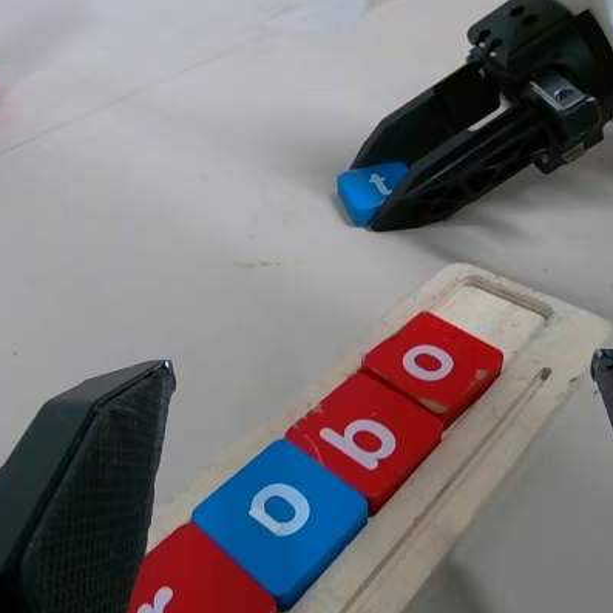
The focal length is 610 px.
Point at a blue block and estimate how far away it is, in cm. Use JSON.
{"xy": [281, 516], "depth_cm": 13.9}
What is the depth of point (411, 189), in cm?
23.2
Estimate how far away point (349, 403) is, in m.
0.17
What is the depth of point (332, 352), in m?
0.19
